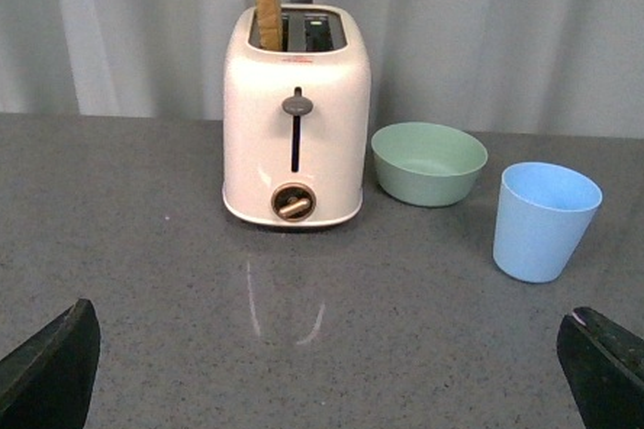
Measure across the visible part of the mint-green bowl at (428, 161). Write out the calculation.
True size: about 11.7 cm
Opposite edges: (374, 164), (485, 164)
Size in pixels = 485 - 374 = 111 px
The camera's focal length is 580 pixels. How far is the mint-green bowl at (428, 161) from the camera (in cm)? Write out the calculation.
Distance = focal length * true size / size in pixels = 580 * 11.7 / 111 = 61.1 cm
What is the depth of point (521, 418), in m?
0.38
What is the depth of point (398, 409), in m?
0.38
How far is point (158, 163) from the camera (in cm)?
67.3
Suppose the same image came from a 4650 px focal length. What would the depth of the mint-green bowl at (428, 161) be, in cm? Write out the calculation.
Distance = focal length * true size / size in pixels = 4650 * 11.7 / 111 = 490.1 cm
